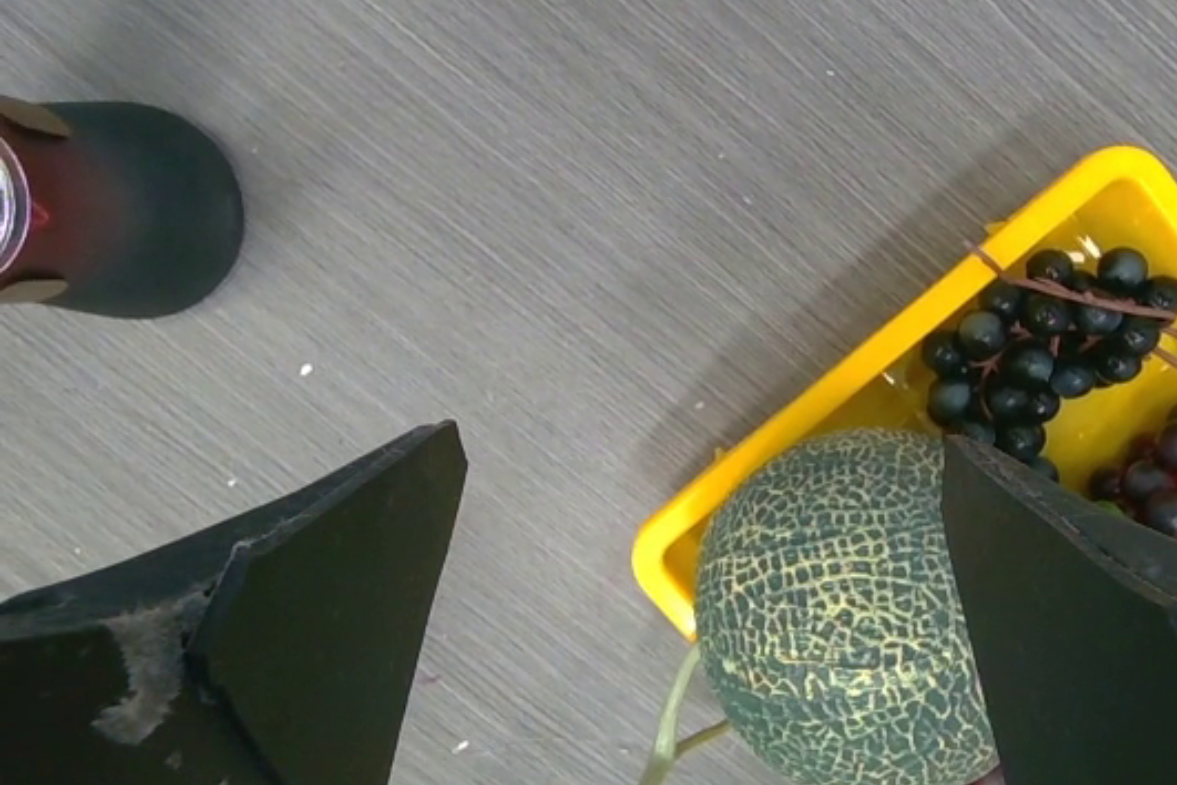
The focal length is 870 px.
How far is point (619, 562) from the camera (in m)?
0.390
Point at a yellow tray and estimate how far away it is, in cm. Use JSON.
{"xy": [1116, 200], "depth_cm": 33.0}
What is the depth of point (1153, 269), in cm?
34.2
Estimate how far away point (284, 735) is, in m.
0.090
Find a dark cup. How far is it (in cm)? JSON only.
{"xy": [120, 196], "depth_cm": 29.9}
